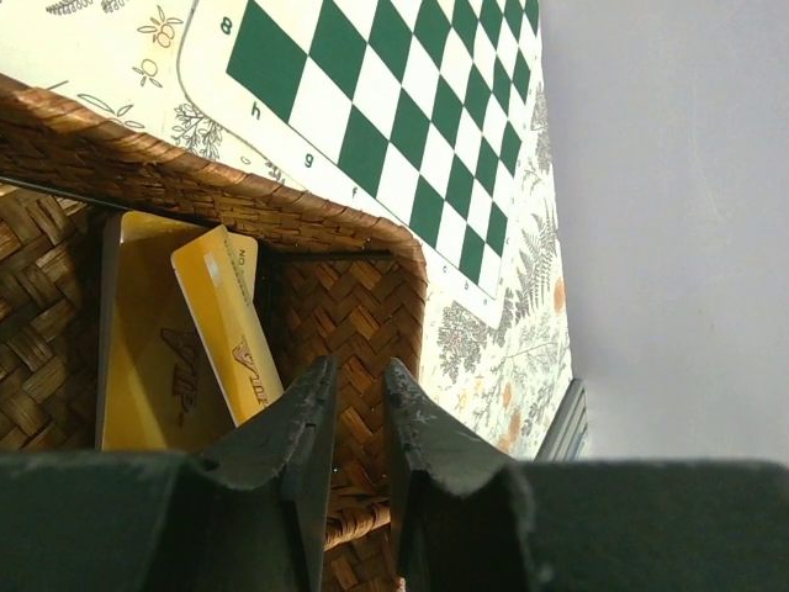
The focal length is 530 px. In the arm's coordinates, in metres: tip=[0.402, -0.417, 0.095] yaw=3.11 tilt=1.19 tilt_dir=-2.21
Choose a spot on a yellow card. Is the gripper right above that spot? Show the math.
Yellow card: at (213, 283)
Where the gripper would land: (253, 358)
Gap right in the image ~ -0.013 m
Gap up in the image ~ 0.024 m
Image right, in the arm's axes = (cos(yaw), sin(yaw)) = (cos(3.11), sin(3.11)) = (-1.000, 0.032)
Image up, in the arm's axes = (-sin(yaw), cos(yaw)) = (-0.032, -1.000)
Move = gap right * image right + gap up * image up = -0.013 * (-1.000, 0.032) + 0.024 * (-0.032, -1.000) = (0.012, -0.024) m
New position = tip + move = (0.402, -0.417) + (0.012, -0.024) = (0.414, -0.441) m
Distance to move = sqrt(0.012**2 + (-0.024)**2) = 0.027 m
Lined up (within 0.02 m)? 0.027 >= 0.02, so no
